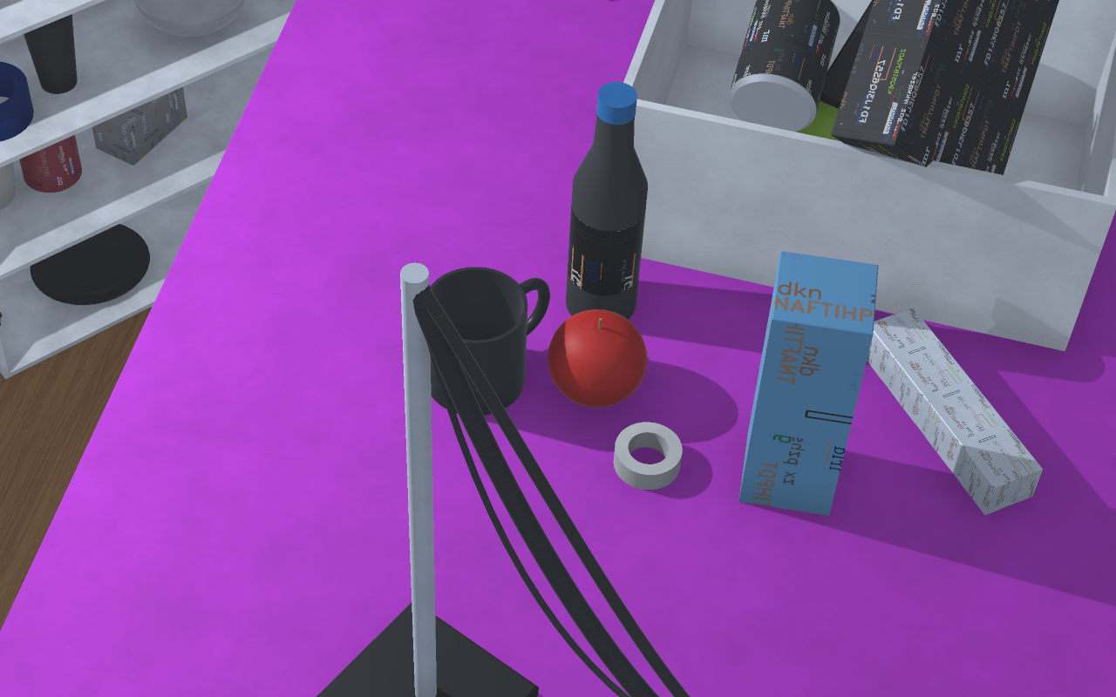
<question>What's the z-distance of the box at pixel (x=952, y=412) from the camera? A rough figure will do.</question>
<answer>1.5 m</answer>
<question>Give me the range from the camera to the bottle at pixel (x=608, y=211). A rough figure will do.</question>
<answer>1.5 m</answer>
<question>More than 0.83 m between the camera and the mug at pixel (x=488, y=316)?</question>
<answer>Yes</answer>
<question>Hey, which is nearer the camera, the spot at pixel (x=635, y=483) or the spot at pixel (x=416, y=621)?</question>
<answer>The spot at pixel (x=416, y=621)</answer>
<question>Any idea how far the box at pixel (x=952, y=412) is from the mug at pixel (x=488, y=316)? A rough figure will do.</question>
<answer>0.4 m</answer>
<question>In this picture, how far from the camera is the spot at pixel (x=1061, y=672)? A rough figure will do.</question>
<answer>1.4 m</answer>
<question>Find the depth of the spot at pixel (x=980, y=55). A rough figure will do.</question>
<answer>1.5 m</answer>
